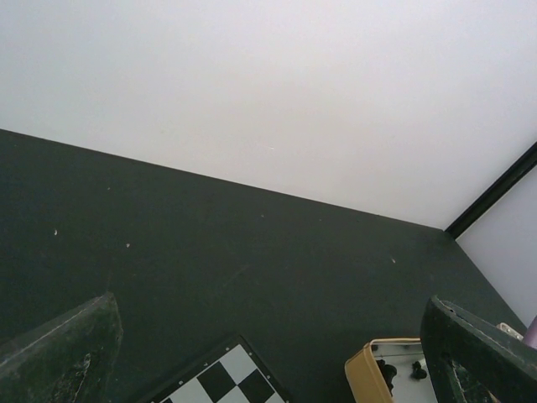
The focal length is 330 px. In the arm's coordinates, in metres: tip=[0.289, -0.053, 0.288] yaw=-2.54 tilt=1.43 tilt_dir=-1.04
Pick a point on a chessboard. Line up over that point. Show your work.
Chessboard: pixel (232, 375)
Going straight down, the gripper lands: below the image
Gap right in the image ~ 0.070 m
Gap up in the image ~ 0.123 m
Image right, in the arm's axes = (cos(yaw), sin(yaw)) = (cos(-2.54), sin(-2.54)) = (-0.824, -0.566)
Image up, in the arm's axes = (-sin(yaw), cos(yaw)) = (0.566, -0.824)
Move = gap right * image right + gap up * image up = 0.070 * (-0.824, -0.566) + 0.123 * (0.566, -0.824) = (0.012, -0.141) m
Goal = tip + move = (0.289, -0.053) + (0.012, -0.141) = (0.301, -0.194) m
Distance to move = sqrt(0.012**2 + (-0.141)**2) = 0.142 m
Lined up before moving (within 0.02 m)? 0.142 >= 0.02, so no
